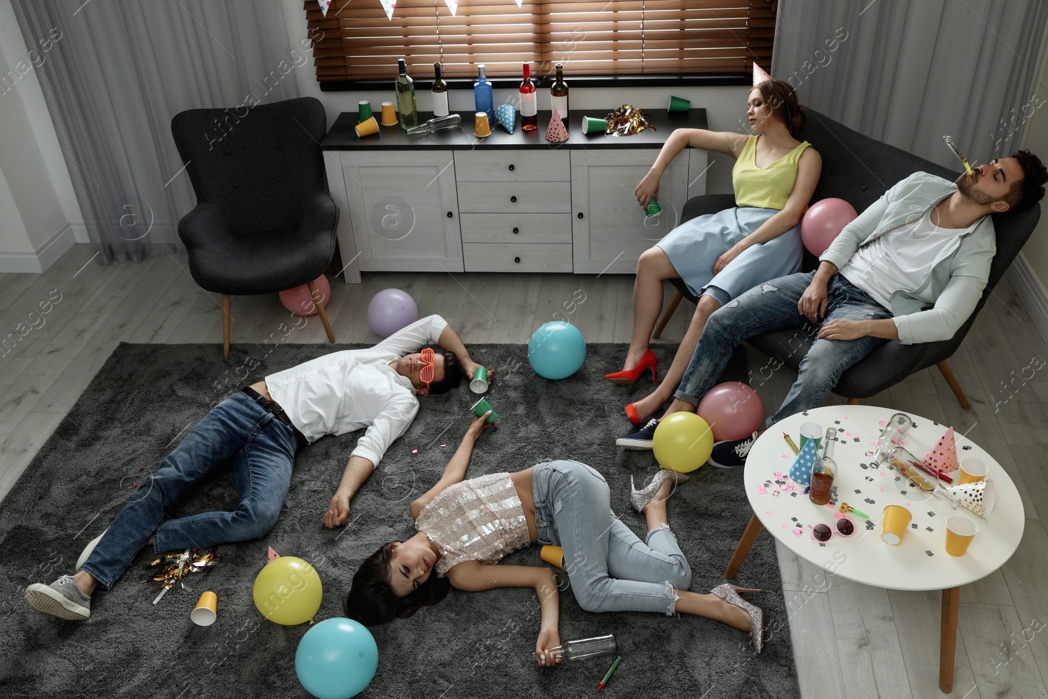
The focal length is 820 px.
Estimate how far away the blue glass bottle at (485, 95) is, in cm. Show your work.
Endpoints: (485, 66), (489, 122)
Real span: about 24.2 cm
Span in the image = sqrt((489 - 485)^2 + (122 - 66)^2) = 56 px
Distance = focal length * real span / span in the image = 820 * 24.2 / 56 = 354.4 cm
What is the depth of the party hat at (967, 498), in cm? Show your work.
Endpoints: (939, 484), (991, 512)
Real span: about 14.1 cm
Span in the image = sqrt((991 - 939)^2 + (512 - 484)^2) = 59 px
Distance = focal length * real span / span in the image = 820 * 14.1 / 59 = 196.0 cm
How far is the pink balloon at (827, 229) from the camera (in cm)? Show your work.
Endpoints: (848, 202), (805, 247)
Real span: about 21.4 cm
Span in the image = sqrt((848 - 805)^2 + (247 - 202)^2) = 62 px
Distance = focal length * real span / span in the image = 820 * 21.4 / 62 = 283.0 cm
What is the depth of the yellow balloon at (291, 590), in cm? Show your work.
Endpoints: (252, 592), (322, 592)
Real span: about 18.3 cm
Span in the image = 322 - 252 = 70 px
Distance = focal length * real span / span in the image = 820 * 18.3 / 70 = 214.4 cm
